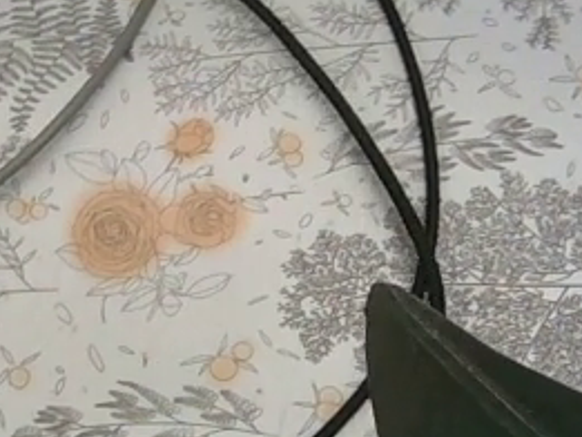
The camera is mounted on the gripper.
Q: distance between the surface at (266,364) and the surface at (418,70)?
15.3 cm
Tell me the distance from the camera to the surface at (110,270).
38.7 cm
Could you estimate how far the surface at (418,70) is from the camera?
41.7 cm
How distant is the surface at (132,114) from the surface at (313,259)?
10.8 cm
